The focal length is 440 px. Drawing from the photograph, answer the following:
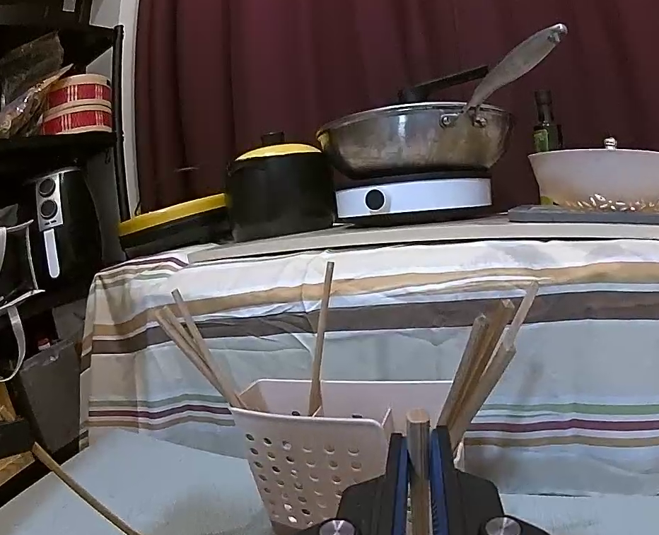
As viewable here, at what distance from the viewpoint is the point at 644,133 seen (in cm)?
73.7

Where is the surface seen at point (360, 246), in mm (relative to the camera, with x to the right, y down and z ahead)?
(43, -30, 604)

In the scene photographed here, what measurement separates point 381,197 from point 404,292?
0.579 feet

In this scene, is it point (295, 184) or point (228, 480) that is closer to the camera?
point (228, 480)

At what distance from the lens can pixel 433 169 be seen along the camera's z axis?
59.7 cm

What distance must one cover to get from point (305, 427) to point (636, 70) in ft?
3.20

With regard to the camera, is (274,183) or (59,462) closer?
(274,183)

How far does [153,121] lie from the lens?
124.2cm

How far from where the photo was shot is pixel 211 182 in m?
1.26

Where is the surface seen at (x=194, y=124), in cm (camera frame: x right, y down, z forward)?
(-42.2, -44.1, 123.4)

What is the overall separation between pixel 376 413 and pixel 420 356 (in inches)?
5.81

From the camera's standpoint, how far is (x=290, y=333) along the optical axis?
0.57 meters

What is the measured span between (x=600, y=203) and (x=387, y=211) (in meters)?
0.29

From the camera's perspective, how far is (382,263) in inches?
20.88

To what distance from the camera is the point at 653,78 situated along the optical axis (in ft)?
2.28

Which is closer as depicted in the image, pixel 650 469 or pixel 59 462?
pixel 650 469

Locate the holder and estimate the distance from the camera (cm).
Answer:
(319,463), 31.0 cm

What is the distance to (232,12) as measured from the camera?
3.740 feet
